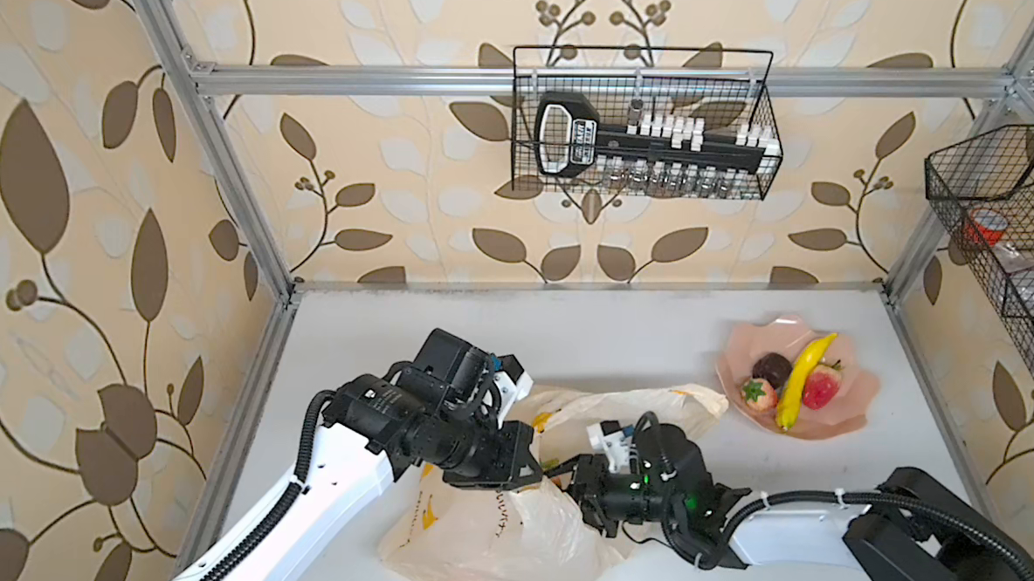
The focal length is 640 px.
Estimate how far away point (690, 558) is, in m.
0.697
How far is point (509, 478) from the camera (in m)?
0.636
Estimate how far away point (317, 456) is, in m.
0.499
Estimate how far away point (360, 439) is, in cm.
50.7
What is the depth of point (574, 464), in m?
0.795
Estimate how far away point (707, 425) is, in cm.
86.3
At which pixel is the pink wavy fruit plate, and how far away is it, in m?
(741, 345), 1.094 m
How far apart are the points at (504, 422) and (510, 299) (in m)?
0.568
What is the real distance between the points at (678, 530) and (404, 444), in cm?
33.9
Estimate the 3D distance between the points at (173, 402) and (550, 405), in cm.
56.4
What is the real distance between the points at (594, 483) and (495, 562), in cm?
14.6
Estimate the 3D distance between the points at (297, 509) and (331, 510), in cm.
2.4
